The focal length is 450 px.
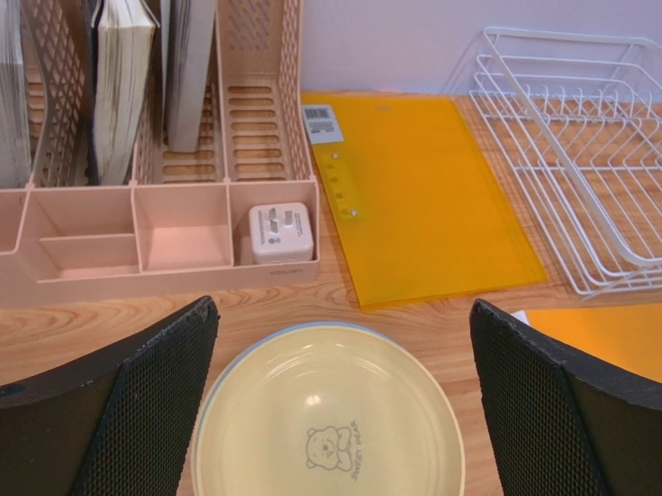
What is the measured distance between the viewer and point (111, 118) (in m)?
0.39

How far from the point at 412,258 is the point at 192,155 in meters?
0.28

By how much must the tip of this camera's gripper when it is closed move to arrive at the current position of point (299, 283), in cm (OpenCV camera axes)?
(-3.6, 1.6, 31.6)

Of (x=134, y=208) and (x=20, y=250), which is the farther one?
(x=134, y=208)

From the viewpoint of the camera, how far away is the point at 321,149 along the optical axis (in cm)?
55.1

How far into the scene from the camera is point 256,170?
0.54 meters

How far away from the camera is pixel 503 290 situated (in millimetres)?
500

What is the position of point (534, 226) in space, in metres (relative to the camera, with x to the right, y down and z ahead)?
(0.258, -0.027, 0.559)

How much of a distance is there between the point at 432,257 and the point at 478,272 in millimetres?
57

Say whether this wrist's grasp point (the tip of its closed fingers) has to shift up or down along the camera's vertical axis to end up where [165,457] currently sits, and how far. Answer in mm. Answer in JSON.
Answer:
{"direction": "down", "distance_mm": 30}

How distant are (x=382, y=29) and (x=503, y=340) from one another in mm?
576

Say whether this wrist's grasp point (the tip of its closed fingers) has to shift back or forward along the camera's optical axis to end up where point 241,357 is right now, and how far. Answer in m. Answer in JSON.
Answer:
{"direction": "forward", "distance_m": 0.220}

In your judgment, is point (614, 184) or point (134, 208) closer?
point (134, 208)

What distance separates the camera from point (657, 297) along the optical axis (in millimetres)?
527

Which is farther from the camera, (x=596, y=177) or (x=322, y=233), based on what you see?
(x=596, y=177)

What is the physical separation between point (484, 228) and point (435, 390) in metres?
0.24

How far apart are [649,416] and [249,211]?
1.307 ft

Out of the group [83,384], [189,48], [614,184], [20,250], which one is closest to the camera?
[83,384]

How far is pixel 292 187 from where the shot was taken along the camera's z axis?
1.408 feet

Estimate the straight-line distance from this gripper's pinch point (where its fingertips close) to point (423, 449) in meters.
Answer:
0.28

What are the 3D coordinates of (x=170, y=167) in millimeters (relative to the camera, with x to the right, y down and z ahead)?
(-184, -93, 520)

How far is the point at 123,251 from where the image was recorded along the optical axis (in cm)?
41.6

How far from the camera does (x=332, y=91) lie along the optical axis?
637 mm

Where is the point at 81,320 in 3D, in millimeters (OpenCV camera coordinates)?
(-227, 66, 412)

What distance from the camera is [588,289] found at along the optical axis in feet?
1.70

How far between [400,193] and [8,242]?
1.342 ft

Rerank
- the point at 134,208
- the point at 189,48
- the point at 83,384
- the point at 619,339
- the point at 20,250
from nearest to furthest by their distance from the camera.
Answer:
the point at 83,384, the point at 20,250, the point at 134,208, the point at 189,48, the point at 619,339
